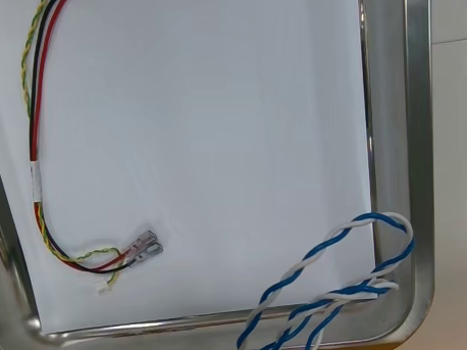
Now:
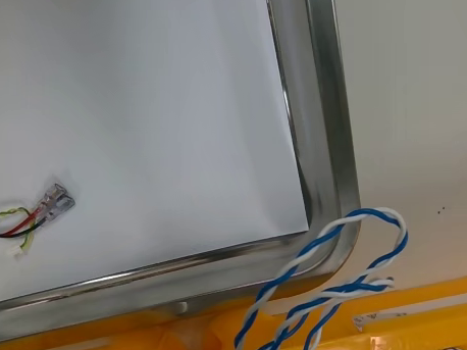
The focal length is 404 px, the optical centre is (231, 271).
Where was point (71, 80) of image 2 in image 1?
[178, 142]
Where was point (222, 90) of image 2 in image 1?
[313, 163]
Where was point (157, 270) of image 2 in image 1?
[228, 319]
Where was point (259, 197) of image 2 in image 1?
[333, 262]
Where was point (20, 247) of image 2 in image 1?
[107, 283]
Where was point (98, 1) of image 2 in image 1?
[213, 79]
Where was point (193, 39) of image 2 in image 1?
[292, 117]
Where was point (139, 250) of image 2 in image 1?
[214, 298]
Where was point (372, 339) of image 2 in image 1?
out of view
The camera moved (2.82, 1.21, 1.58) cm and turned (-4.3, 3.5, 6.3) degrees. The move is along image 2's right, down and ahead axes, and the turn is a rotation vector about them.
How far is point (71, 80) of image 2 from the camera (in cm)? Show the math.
Same point in image 1: (178, 142)
Lens distortion: small
Without the rotation = (178, 142) rotated by (4.3, -3.5, -6.3) degrees = (135, 114)
Disparity in x = 135 - 71 = 64 px
Pixels from centre = 135 - 231 = -96 px
Depth = (focal length · move right - pixels from centre · move ahead) / disparity = (404 · 2.82 - (-96) · 1.58) / 64 = (1139.28 - (-151.68)) / 64 = 1290.96 / 64 = 20.2 cm
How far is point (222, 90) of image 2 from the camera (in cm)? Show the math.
Same point in image 1: (313, 163)
Lens distortion: small
Without the rotation = (313, 163) rotated by (4.3, -3.5, -6.3) degrees = (275, 124)
Disparity in x = 275 - 222 = 53 px
Pixels from centre = 275 - 231 = 44 px
Depth = (focal length · move right - pixels from centre · move ahead) / disparity = (404 · 2.82 - 44 · 1.58) / 53 = (1139.28 - 69.52) / 53 = 1069.76 / 53 = 20.2 cm
